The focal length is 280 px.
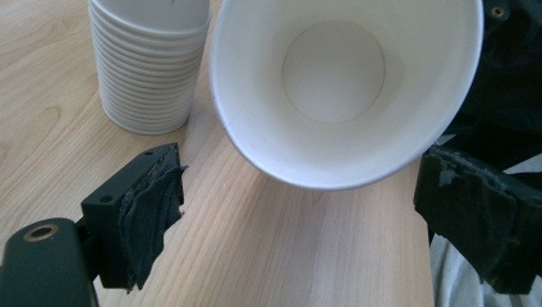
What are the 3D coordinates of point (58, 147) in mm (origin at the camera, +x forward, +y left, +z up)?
(196, 152, 4)

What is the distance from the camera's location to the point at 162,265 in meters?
0.178

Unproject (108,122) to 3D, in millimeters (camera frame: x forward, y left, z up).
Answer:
(222, 131, 25)

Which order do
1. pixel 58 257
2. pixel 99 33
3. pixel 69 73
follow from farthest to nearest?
pixel 69 73 > pixel 99 33 > pixel 58 257

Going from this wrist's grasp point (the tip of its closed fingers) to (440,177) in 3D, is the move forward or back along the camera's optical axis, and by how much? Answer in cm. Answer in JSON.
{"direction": "back", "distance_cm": 3.0}

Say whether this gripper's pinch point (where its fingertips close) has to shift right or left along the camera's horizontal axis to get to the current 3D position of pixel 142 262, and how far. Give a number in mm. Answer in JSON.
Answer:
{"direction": "left", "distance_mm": 43}

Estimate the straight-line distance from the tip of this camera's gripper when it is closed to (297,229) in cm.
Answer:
12.8

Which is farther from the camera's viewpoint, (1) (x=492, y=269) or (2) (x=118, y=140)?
(2) (x=118, y=140)

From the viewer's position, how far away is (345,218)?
0.830 feet

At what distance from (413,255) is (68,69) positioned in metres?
0.349

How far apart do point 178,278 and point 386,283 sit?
167mm

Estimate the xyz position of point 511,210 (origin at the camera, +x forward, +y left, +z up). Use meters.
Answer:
(0.064, -0.056, -0.013)

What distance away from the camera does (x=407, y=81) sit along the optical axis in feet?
0.353

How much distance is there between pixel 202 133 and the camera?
24.9 centimetres

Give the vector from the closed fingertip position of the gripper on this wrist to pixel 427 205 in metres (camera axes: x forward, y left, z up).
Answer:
(-0.024, -0.041, -0.009)

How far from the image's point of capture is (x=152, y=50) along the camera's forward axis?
166 millimetres

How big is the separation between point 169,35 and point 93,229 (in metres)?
0.131

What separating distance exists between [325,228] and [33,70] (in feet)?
0.897

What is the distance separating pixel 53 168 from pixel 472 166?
0.764ft

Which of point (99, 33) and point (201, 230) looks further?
point (201, 230)

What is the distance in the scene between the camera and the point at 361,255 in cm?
23.7

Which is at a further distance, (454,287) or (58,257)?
(454,287)

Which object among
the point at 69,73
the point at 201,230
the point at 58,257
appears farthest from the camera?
the point at 69,73

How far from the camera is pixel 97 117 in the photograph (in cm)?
22.1

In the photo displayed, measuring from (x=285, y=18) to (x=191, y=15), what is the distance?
0.077 metres

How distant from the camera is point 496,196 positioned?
68 mm

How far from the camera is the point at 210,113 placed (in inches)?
10.44
